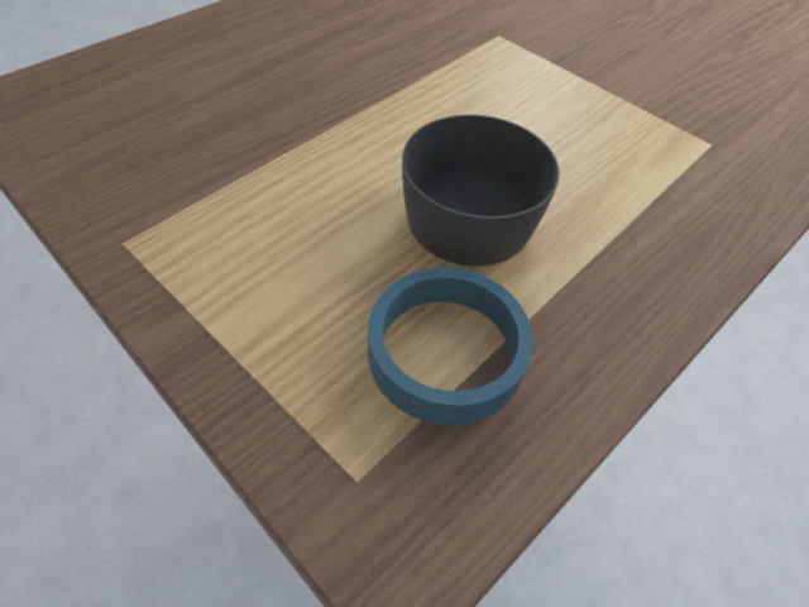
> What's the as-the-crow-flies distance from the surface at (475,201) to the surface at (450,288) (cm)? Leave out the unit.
9
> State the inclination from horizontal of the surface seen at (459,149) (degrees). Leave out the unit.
82
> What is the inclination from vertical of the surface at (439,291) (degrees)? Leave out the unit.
0
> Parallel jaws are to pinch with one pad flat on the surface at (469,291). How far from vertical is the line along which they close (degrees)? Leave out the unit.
90
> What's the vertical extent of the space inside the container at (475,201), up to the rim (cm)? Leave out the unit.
4
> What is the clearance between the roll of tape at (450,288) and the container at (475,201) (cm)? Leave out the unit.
2
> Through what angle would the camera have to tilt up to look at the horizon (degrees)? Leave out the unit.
53
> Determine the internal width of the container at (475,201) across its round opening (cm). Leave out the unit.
10
